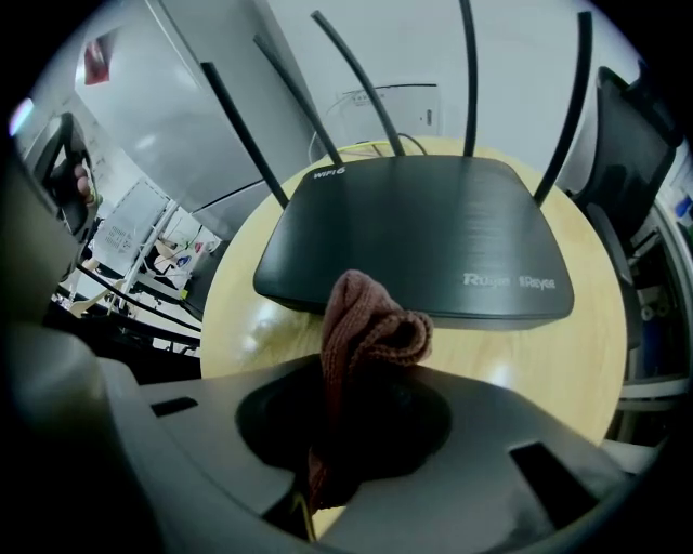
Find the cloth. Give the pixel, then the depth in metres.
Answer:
(367,319), 0.084 metres

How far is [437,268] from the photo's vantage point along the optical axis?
0.108 metres

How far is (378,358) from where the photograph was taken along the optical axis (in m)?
0.081

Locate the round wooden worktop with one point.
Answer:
[563,358]

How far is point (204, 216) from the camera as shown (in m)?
0.568

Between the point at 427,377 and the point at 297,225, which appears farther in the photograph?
the point at 297,225

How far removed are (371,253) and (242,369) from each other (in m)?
0.173

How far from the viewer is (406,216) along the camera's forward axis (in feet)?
0.377

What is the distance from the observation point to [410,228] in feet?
0.360

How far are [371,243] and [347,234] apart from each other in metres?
0.022

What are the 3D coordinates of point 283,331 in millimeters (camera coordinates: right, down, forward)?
(-62, 58, 147)

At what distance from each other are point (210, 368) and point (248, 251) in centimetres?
16.7

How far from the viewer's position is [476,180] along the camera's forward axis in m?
0.114

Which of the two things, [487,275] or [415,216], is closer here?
[487,275]

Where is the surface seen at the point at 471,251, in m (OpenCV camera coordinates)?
(0.081, -0.013, 0.091)

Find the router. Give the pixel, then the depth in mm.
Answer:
(422,233), 106 mm

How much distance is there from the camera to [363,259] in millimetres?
109

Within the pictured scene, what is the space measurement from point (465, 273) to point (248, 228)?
301 millimetres

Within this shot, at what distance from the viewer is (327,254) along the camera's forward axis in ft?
0.388

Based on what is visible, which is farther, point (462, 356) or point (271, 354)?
point (271, 354)
